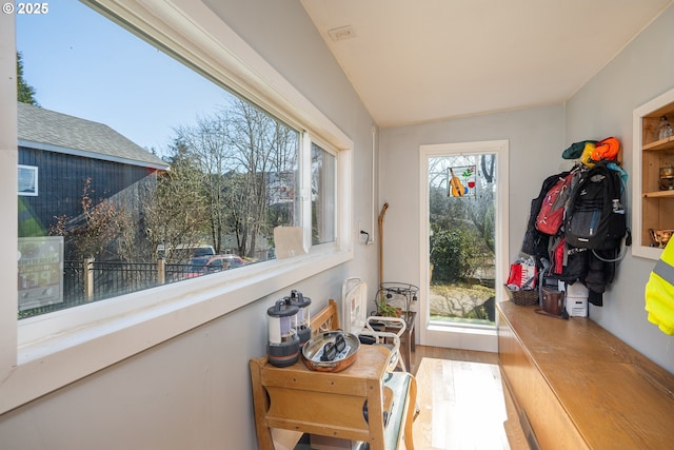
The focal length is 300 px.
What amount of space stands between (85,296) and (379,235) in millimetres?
2944

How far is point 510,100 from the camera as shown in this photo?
2793mm

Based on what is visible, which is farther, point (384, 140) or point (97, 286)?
point (384, 140)

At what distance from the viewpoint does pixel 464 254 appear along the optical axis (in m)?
3.26

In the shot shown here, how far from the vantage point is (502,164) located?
3051mm

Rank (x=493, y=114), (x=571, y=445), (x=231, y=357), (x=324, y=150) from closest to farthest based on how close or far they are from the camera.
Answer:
(x=231, y=357)
(x=571, y=445)
(x=324, y=150)
(x=493, y=114)

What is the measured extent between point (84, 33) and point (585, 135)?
320 centimetres

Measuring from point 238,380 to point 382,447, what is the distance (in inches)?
21.0

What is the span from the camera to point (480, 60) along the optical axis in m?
2.09

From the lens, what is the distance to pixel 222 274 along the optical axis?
43.3 inches

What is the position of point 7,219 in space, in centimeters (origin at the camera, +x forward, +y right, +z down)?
(48, -54, -1)

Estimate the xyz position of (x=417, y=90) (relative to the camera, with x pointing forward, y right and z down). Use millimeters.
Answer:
(2545, 694, -1161)

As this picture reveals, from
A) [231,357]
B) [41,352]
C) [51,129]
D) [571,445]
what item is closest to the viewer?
[41,352]

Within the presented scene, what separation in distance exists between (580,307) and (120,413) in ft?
9.74

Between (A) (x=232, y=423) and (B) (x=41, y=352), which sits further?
(A) (x=232, y=423)

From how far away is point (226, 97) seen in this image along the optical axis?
1137 millimetres

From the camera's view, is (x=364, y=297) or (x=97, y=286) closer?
(x=97, y=286)

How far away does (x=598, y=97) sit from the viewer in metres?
2.25

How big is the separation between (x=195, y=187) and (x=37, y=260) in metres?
0.46

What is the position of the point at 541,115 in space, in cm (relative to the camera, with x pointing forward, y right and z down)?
(293, 203, -109)

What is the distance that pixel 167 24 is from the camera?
812 mm

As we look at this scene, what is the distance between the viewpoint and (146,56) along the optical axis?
0.83 metres

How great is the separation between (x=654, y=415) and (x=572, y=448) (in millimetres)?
369
